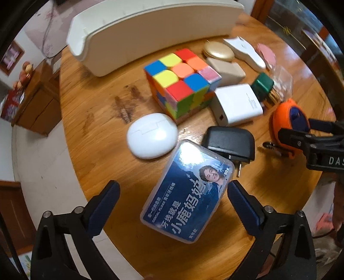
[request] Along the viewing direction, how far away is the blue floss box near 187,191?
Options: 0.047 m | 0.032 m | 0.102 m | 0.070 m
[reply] 0.102 m
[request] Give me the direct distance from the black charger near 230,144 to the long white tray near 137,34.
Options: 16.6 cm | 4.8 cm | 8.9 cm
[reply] 16.6 cm
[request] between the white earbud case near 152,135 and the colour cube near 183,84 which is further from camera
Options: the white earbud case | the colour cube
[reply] the white earbud case
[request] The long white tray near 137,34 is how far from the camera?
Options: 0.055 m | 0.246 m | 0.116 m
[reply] 0.116 m
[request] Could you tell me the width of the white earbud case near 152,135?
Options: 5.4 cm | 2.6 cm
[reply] 5.4 cm
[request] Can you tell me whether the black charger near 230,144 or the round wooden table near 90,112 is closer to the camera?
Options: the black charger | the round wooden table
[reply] the black charger
